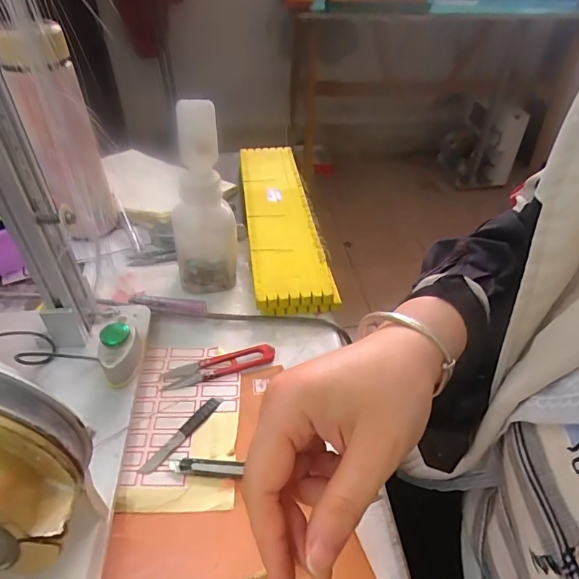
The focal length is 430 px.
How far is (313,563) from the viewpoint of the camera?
0.175m

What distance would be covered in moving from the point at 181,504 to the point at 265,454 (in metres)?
0.149

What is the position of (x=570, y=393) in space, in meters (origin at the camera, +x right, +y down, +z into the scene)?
(0.126, 0.047, 0.193)

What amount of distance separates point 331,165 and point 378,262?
602 millimetres

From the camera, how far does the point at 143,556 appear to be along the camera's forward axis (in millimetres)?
276

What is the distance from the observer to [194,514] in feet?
0.970

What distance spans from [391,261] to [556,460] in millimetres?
2033

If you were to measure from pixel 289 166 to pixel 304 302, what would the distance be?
260 millimetres

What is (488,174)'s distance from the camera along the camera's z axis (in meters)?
2.015

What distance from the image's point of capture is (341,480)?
0.618 ft

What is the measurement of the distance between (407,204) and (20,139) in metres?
1.999

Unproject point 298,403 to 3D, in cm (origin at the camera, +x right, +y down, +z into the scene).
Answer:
(0.4, 5.2, 19.7)

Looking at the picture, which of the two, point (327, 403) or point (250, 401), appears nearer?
point (327, 403)

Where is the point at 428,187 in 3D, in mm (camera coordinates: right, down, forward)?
(684, -504, 2123)

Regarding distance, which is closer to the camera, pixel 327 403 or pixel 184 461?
pixel 327 403

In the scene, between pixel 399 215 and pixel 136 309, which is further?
pixel 399 215

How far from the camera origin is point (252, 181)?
0.594 m

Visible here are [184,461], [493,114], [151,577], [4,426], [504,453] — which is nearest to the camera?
[4,426]

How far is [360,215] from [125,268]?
5.389ft

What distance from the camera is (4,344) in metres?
0.369

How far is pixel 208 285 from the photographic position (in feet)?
1.494

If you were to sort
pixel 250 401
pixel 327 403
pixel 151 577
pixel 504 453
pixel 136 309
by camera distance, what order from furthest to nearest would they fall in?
pixel 136 309, pixel 250 401, pixel 151 577, pixel 504 453, pixel 327 403

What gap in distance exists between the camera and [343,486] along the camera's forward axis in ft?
0.613
